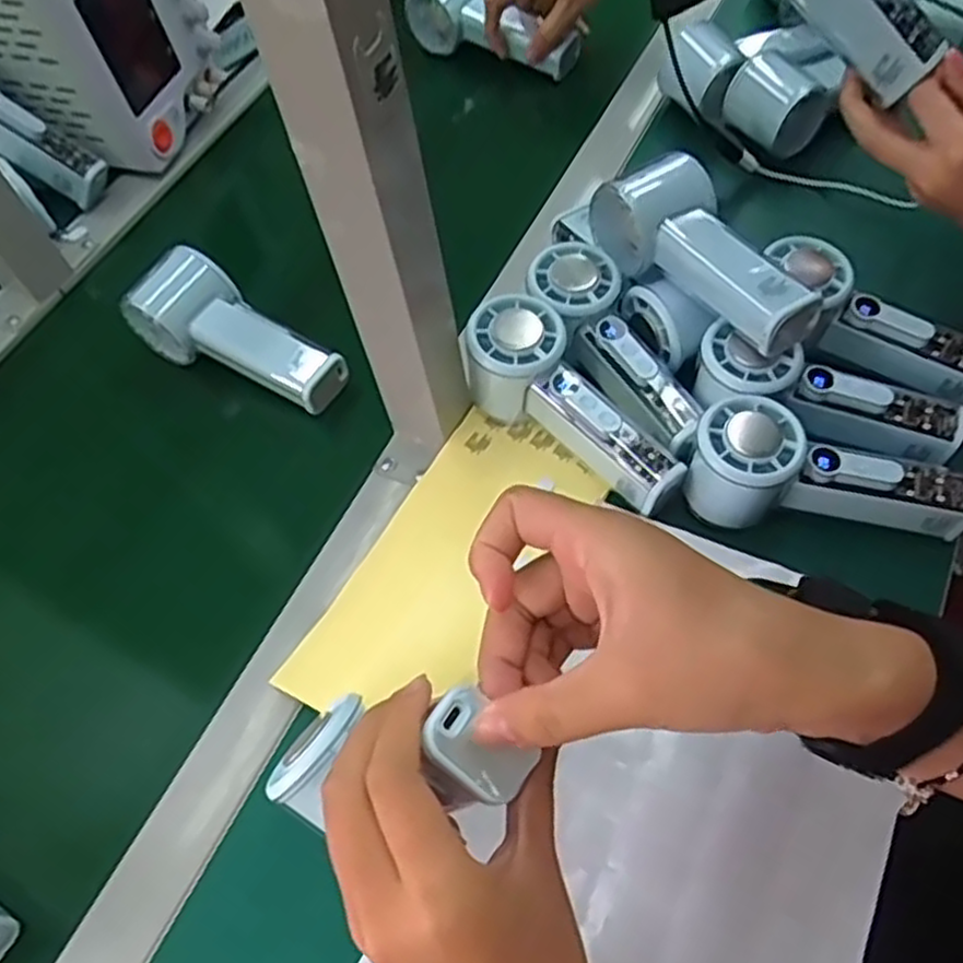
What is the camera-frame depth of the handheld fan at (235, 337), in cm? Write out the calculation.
Edges: (142, 277), (323, 411)
Actual size parallel to the image plane ~ 15.1 cm
Size in the image = sqrt((323 - 142)**2 + (411 - 277)**2) = 225 px
Focal length ~ 780 px
Distance = focal length * actual size / size in the image = 780 * 15.1 / 225 = 52.3 cm
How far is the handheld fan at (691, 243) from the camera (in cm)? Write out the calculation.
Edges: (622, 178), (782, 353)
Actual size parallel to the image plane ~ 14.1 cm
Size in the image = sqrt((782 - 622)**2 + (353 - 178)**2) = 237 px
Distance = focal length * actual size / size in the image = 780 * 14.1 / 237 = 46.4 cm
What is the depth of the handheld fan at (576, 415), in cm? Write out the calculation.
Edges: (479, 307), (651, 514)
Actual size parallel to the image plane ~ 16.2 cm
Size in the image = sqrt((651 - 479)**2 + (514 - 307)**2) = 269 px
Distance = focal length * actual size / size in the image = 780 * 16.2 / 269 = 47.0 cm
